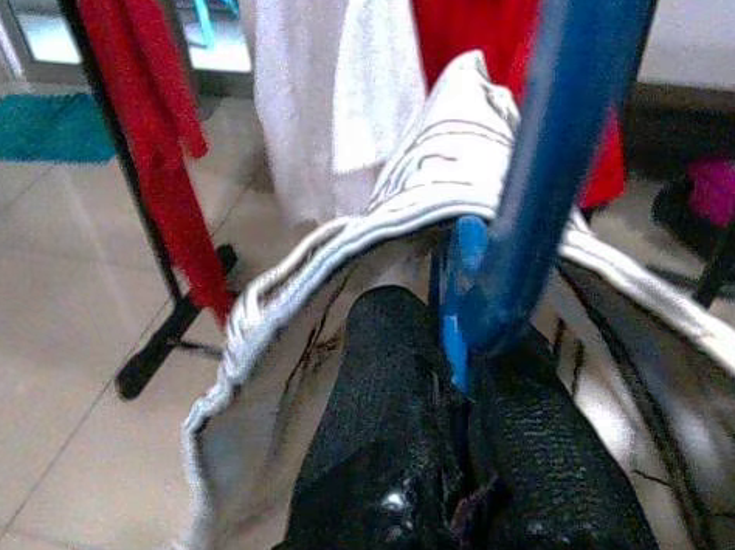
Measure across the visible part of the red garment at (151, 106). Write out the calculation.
True size ≈ 8.1 cm
Edges: (120, 117), (191, 94)
Size in the image = √((191 − 120)² + (117 − 94)²) = 75 px
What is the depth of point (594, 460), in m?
0.061
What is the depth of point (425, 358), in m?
0.070
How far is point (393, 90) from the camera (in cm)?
52.3
